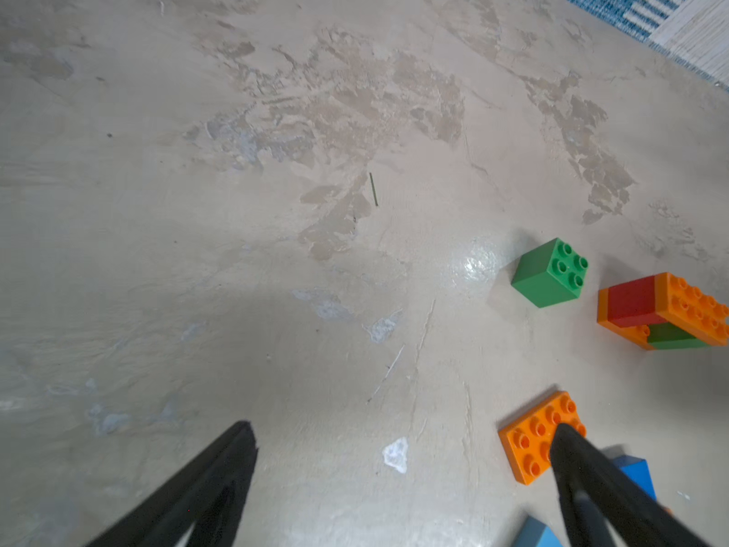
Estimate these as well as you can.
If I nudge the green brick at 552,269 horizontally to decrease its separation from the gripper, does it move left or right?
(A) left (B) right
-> A
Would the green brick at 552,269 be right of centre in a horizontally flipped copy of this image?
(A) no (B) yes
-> A
